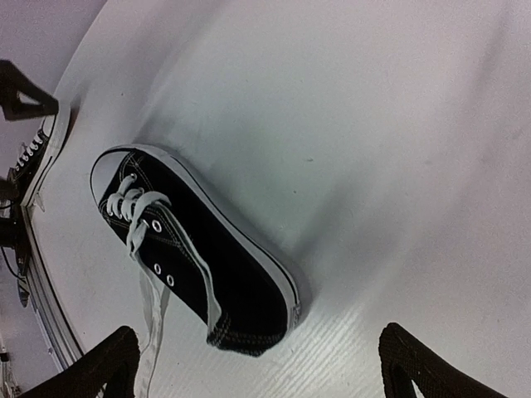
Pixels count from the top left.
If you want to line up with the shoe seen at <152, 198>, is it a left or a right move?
left

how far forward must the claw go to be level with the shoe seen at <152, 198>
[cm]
11.5

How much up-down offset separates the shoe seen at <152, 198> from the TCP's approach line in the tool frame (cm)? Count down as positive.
-0.1

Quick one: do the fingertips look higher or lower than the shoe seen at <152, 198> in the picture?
lower

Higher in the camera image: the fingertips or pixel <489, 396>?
the fingertips

